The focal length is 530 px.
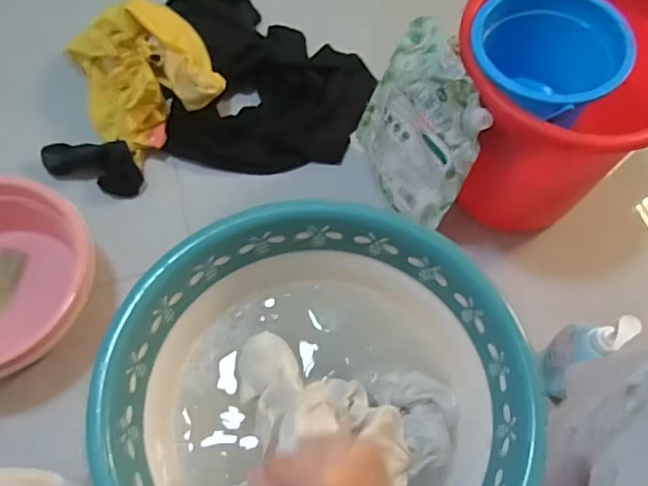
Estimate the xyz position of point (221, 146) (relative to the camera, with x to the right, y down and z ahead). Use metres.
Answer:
(-0.186, -0.169, 1.008)

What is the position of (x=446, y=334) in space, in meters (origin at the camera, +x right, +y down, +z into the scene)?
(0.133, 0.101, 0.565)

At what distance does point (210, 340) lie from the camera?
0.543 meters

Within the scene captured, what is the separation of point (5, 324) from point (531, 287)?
2.837 ft

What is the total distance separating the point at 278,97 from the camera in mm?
996

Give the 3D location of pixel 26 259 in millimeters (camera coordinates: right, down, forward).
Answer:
(-477, 31, 868)

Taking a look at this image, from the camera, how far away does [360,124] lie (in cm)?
99.7

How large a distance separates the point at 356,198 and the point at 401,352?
47.9 centimetres

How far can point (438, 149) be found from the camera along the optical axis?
817 millimetres

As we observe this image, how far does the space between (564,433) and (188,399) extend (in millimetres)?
405

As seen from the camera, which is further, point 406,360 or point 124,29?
point 124,29

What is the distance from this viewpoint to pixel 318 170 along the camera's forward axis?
39.57 inches

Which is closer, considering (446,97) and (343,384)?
(343,384)

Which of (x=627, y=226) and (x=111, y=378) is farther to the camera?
(x=627, y=226)

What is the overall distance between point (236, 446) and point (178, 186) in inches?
23.62

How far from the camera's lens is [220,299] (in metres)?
0.580

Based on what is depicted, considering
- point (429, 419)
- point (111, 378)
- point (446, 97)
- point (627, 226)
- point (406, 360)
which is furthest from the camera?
point (627, 226)

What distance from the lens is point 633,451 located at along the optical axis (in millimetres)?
444

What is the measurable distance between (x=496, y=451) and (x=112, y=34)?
0.933m

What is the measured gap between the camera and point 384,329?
0.591m

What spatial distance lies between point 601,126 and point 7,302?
3.139 feet

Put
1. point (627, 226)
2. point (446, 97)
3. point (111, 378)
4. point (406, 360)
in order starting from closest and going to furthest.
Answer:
point (111, 378) < point (406, 360) < point (446, 97) < point (627, 226)

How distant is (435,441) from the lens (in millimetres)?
497
